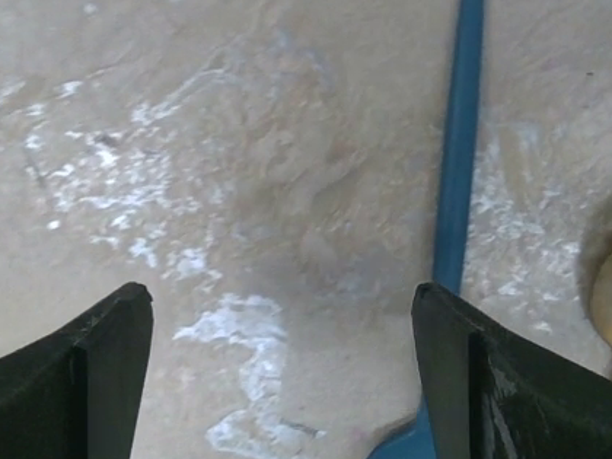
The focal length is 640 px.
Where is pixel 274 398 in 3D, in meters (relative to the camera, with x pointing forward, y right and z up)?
(0.194, -0.010, -0.052)

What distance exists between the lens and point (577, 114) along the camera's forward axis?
162 millimetres

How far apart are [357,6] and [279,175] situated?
0.048 m

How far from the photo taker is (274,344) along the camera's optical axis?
0.188 m

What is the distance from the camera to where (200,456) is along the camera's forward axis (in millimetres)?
202

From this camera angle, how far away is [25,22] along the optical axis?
0.167 m

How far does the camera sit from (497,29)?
0.158m

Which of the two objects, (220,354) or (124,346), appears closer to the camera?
(124,346)

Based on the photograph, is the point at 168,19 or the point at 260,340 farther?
the point at 260,340

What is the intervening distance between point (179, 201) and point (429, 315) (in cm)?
7.8

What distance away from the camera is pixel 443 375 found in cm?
12.6

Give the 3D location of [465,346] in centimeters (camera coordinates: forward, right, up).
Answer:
(11.1, 2.8, -2.0)

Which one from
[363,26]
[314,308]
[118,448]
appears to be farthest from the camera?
[314,308]

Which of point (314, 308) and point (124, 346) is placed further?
point (314, 308)

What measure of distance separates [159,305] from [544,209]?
112mm

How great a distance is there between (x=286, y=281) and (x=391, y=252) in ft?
0.102

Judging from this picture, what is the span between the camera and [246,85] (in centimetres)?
16.7

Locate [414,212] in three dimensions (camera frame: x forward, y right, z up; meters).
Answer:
(0.173, 0.029, 0.005)

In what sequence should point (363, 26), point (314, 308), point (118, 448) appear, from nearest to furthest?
1. point (118, 448)
2. point (363, 26)
3. point (314, 308)

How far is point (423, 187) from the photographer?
17.1 centimetres

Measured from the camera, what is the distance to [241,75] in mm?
166

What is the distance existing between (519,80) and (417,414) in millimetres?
100

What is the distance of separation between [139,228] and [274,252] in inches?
1.57
